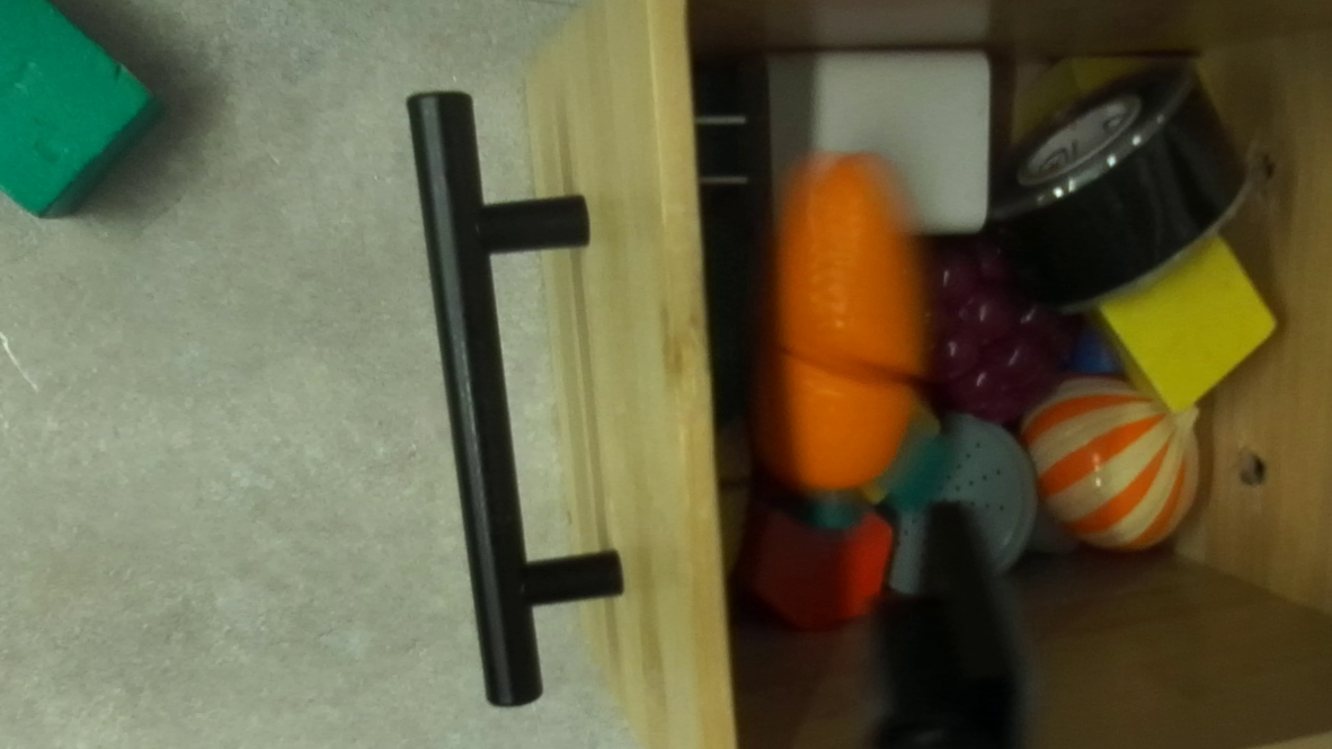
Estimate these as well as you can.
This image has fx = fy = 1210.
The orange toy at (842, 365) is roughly 0.034 m across.
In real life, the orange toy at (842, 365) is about 0.072 m long.
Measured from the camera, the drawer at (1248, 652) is 0.291 m away.
